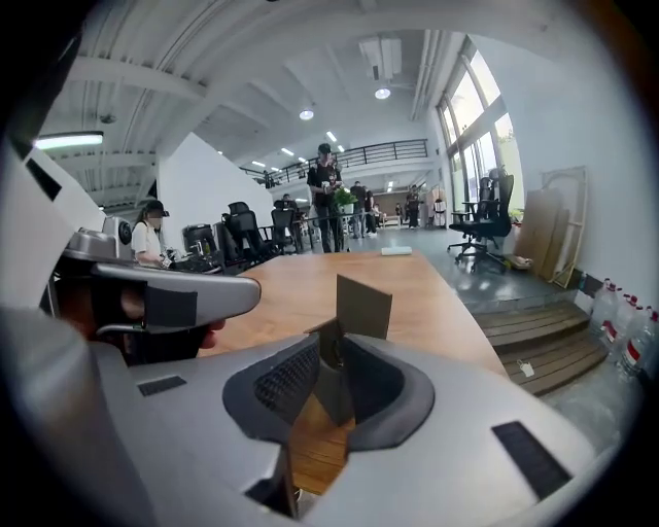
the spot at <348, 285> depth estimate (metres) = 0.174
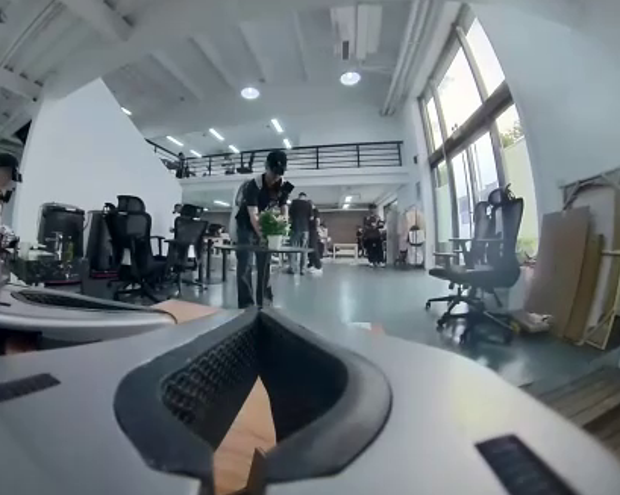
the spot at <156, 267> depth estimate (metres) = 1.929
